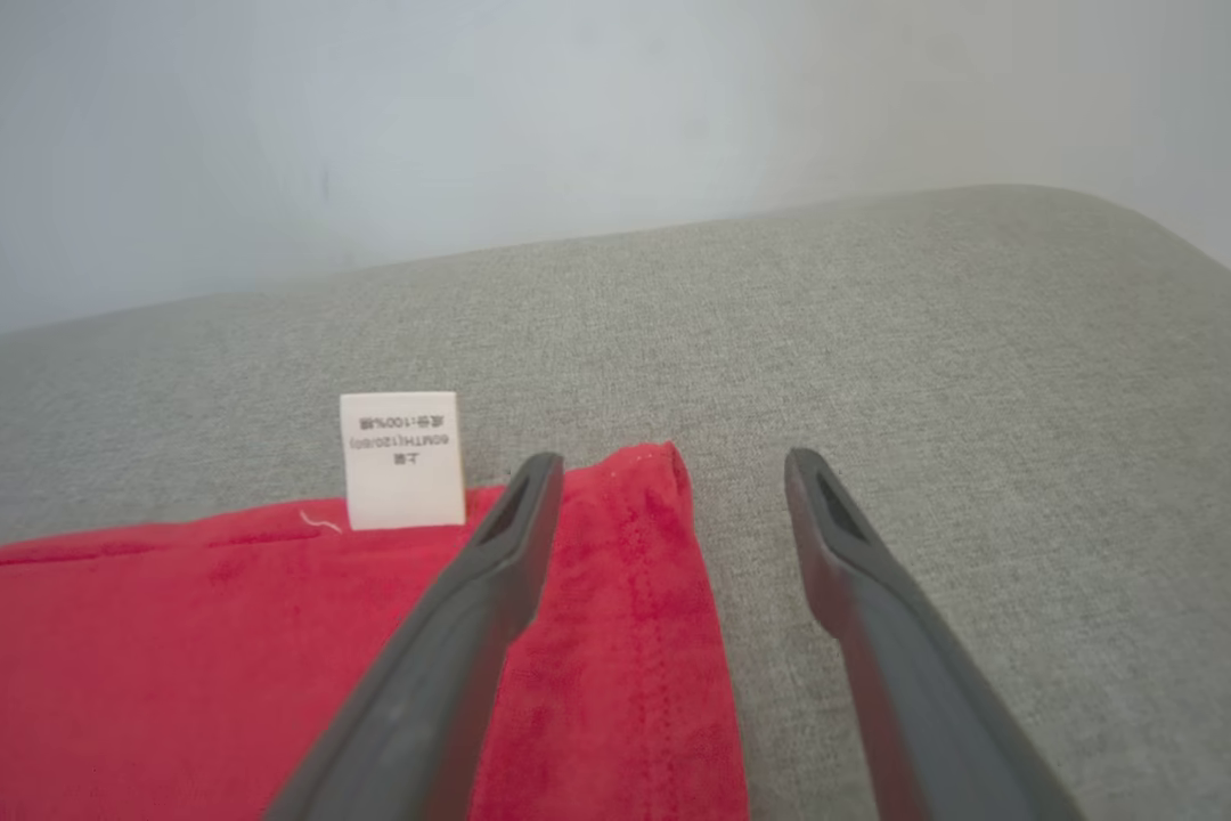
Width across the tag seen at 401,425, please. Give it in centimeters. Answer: 2.6
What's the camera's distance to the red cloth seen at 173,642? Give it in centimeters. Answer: 12.2
